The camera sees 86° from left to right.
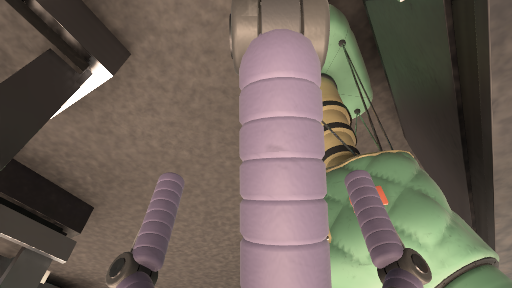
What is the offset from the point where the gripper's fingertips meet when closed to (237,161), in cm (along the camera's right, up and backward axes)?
(-12.2, -11.6, -161.7)

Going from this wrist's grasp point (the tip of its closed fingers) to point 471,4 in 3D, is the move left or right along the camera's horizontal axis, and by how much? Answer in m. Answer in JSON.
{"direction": "right", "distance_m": 0.315}

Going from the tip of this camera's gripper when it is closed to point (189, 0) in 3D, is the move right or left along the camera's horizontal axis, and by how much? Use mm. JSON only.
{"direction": "left", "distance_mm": 279}

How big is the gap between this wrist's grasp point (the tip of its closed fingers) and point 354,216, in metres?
0.456

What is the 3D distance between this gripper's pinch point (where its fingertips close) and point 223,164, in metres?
1.654

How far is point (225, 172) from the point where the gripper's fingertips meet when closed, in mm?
1707

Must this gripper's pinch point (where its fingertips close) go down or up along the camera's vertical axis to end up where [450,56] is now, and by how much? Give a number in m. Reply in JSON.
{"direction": "up", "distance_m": 0.162}

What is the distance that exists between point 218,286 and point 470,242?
9.942ft

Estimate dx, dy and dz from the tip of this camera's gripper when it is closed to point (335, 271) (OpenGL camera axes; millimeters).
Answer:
(139, -233, -361)

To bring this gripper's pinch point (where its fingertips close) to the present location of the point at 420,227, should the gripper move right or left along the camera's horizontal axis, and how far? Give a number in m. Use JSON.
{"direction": "right", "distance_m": 0.272}

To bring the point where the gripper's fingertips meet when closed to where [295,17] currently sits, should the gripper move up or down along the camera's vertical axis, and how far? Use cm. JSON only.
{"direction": "up", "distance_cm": 1.6}

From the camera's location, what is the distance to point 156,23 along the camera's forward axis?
1.190 metres

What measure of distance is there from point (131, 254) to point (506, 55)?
509mm

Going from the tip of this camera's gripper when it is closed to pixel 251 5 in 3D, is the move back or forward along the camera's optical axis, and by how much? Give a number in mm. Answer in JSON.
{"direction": "back", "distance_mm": 87}

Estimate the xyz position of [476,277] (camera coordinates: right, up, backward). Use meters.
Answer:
(0.347, -0.210, -0.431)

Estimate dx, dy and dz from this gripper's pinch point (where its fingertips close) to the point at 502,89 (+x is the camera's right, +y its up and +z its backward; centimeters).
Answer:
(37.0, 7.9, -28.5)

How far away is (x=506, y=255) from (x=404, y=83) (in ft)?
1.900

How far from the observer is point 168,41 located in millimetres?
1242

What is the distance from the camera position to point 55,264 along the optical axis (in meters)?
2.650

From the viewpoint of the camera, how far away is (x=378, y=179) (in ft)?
1.809
